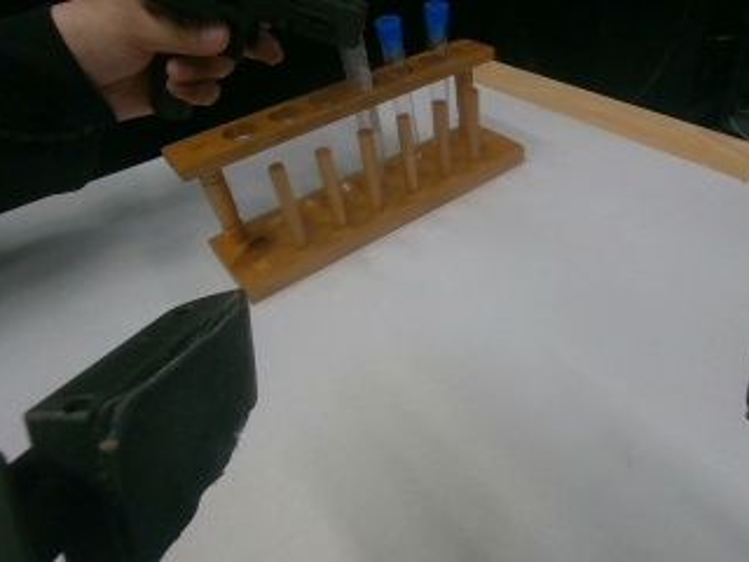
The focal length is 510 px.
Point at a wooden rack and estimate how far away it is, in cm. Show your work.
Pixel: (275, 247)
Edge pixels: (219, 219), (476, 91)
Apparent span = √((476 - 219)² + (219 - 91)²) = 287 px
Actual span ≈ 20.6 cm
Distance = focal length · actual span / apparent span = 510 · 20.6 / 287 = 36.6 cm
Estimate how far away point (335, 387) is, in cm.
26.6
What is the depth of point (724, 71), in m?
1.475
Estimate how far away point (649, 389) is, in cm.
24.9
